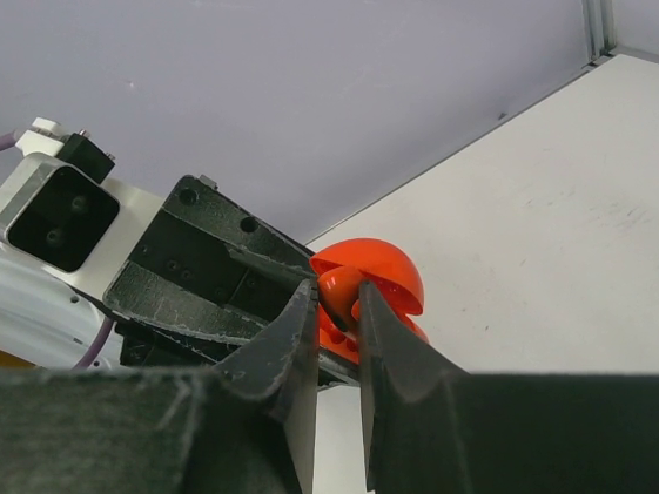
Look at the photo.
Please tell me the depth of pixel (355, 101) as seen from the camera.
=> about 68.7 centimetres
Can you tell how much farther the camera is from pixel (295, 150) than from pixel (52, 259)?
=> about 50.4 centimetres
So how far away from us is pixel (121, 306) in this picture?
=> about 19.7 centimetres
Let me check the distance from pixel (451, 120) to pixel (355, 101).
=> about 17.8 centimetres
Can you tell how far pixel (571, 292) is from the camera?
=> about 45.2 centimetres
From the camera, how far is pixel (82, 262)?
=> about 21.3 centimetres
How far back from the lens is pixel (451, 120)?
=> about 75.4 centimetres
